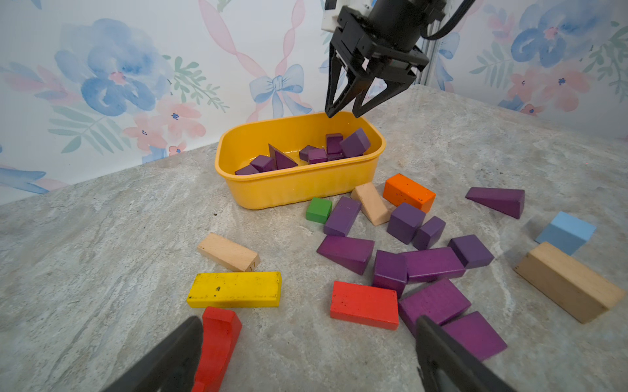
### Is the claim 'the red arch block at pixel (218, 338) is not on the left side of the photo' correct?
No.

### Drag the red arch block at pixel (218, 338) horizontally toward the nearest side edge of the frame. Which of its sides is at the back, right or left?
Right.

